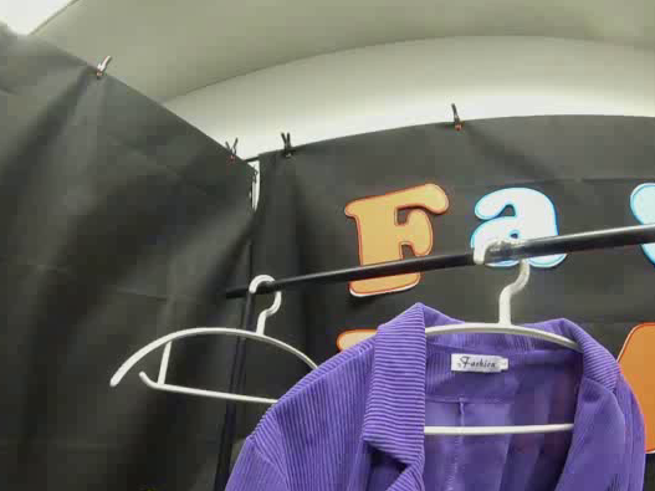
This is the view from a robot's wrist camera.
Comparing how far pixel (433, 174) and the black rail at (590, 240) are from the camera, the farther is pixel (433, 174).
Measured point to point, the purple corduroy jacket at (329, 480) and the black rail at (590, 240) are 32 centimeters apart.
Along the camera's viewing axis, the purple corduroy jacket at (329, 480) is 24 centimeters out.
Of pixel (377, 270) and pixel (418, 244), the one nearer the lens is pixel (377, 270).
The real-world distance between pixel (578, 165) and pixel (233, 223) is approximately 102 centimeters.
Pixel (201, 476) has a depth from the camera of 79 centimeters.
